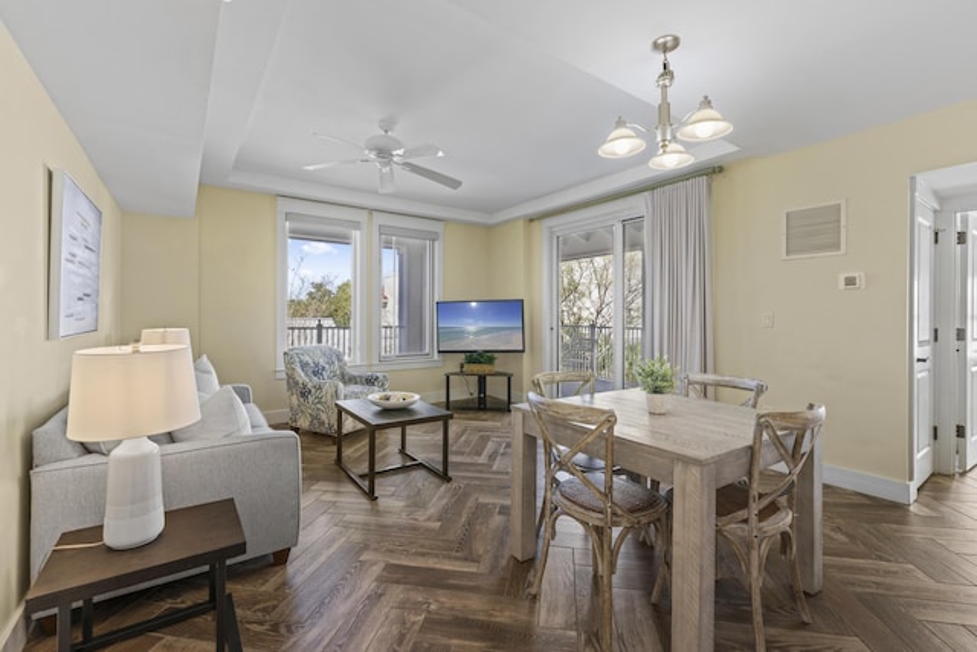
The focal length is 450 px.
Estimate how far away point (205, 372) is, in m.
3.477
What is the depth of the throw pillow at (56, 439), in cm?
173.8
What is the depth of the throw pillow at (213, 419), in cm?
209.6
